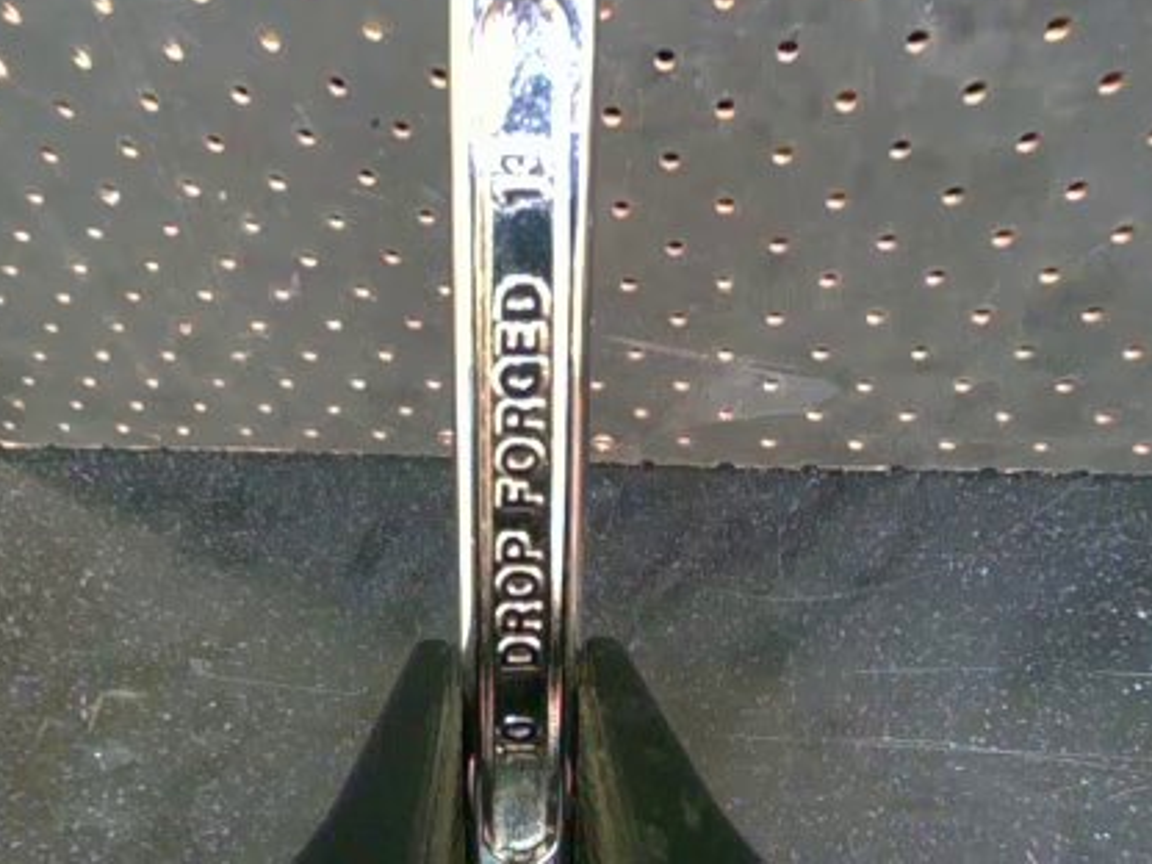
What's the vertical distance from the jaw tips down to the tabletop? approximately 16.8 cm
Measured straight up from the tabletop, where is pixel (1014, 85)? approximately 13.0 cm
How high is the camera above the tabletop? approximately 26.5 cm
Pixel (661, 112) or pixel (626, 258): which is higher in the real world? pixel (661, 112)
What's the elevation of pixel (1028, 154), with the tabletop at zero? approximately 11.3 cm
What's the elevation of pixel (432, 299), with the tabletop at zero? approximately 7.3 cm
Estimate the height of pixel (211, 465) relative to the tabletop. approximately 0.0 cm
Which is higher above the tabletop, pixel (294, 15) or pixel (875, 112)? pixel (294, 15)
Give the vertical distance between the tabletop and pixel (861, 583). approximately 0.0 cm
